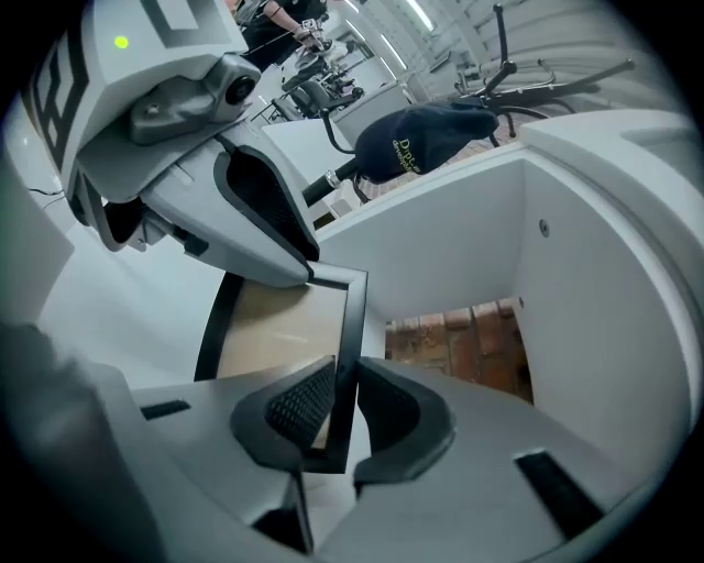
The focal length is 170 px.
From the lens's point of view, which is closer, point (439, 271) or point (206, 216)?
point (206, 216)

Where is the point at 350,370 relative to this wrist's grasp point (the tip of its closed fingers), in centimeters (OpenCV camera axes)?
(0.7, 1.3, 0.4)

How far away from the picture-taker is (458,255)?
16.5 centimetres

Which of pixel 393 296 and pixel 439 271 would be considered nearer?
pixel 439 271

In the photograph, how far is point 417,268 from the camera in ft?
0.63

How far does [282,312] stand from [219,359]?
0.219 ft

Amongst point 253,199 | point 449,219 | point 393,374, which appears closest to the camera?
point 393,374

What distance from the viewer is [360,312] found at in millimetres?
126

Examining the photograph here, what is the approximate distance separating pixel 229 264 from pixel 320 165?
997mm

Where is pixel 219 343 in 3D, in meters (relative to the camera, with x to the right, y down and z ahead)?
(-0.106, 0.053, 0.110)

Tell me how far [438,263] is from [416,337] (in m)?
0.23

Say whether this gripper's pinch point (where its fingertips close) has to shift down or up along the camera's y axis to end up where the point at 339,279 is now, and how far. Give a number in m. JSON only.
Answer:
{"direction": "up", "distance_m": 0.052}

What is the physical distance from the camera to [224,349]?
10.9cm

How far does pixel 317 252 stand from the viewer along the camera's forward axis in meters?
0.13

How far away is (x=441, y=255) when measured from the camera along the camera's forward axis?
169 millimetres

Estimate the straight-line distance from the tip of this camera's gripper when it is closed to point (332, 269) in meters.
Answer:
0.07

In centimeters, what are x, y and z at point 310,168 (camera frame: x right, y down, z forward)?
(-19.8, -55.8, 74.7)

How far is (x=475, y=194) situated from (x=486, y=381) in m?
0.31

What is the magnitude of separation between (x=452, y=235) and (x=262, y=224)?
162mm

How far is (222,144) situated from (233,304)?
11.4 centimetres

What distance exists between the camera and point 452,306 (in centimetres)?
25.0

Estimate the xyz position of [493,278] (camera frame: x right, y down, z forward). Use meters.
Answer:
(0.192, 0.001, 0.182)

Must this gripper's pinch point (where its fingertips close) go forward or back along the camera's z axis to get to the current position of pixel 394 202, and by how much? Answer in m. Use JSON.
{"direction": "forward", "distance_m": 0.029}

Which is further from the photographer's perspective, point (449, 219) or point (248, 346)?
point (449, 219)

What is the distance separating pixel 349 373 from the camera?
10.9 centimetres

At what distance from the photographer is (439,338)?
0.32m

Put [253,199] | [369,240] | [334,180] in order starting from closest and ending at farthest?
[253,199]
[369,240]
[334,180]
